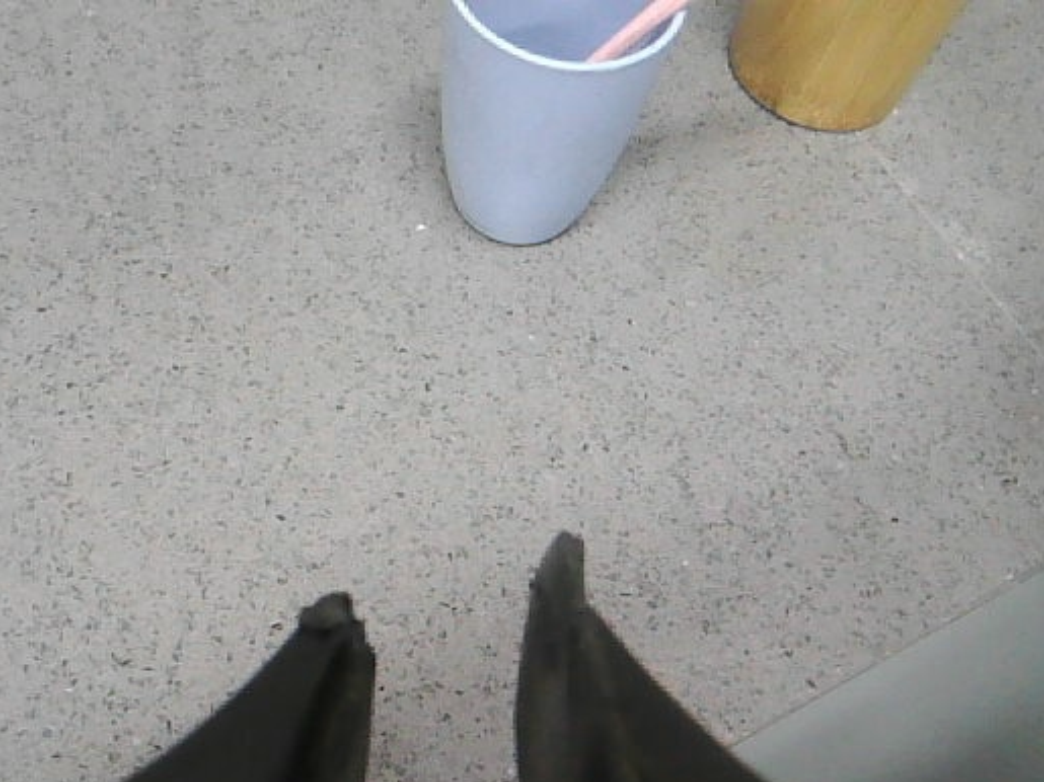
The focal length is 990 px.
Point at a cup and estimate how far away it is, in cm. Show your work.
Location: (538, 122)
Endpoints: (442, 122), (635, 122)
Apparent size = 635 - 442 = 193 px
True size ≈ 6.8 cm
Depth = focal length · true size / apparent size = 990 · 6.8 / 193 = 34.9 cm
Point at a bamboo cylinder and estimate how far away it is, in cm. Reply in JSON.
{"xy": [832, 65], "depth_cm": 41.6}
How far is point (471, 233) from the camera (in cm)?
40.2
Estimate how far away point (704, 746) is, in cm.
8.4
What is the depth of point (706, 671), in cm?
33.2
